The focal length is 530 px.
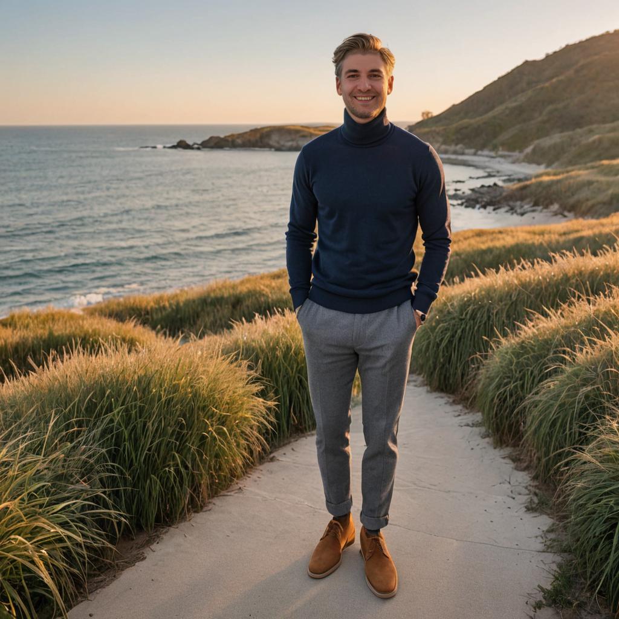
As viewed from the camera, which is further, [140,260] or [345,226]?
[140,260]

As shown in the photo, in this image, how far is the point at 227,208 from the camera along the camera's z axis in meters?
45.6

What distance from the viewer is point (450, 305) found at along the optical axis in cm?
623

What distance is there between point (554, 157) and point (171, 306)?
55.5 metres

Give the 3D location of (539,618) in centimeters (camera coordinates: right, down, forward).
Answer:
(112, 151, 260)

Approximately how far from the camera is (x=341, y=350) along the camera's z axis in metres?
2.80

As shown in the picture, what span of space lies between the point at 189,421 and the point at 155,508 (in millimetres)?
591

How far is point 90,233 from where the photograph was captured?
3403cm

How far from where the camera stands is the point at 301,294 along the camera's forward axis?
2.90 metres

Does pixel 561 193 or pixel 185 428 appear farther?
pixel 561 193

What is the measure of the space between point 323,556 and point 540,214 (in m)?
29.2

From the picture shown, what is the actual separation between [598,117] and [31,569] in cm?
8830

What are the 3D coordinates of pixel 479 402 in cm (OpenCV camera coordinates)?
(155, 85, 486)

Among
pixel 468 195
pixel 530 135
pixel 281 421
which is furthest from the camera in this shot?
pixel 530 135

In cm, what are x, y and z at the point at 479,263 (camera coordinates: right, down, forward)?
(373, -102, 1173)

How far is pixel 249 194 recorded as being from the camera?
55438mm

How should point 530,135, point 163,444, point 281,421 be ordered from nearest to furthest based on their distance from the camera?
point 163,444 < point 281,421 < point 530,135

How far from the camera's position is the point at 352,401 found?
573 cm

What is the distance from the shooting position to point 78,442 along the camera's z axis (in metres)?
3.27

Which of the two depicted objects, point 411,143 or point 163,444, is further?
point 163,444

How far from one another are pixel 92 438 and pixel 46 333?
20.4 ft

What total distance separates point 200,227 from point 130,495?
113ft

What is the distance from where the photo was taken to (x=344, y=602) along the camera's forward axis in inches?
109
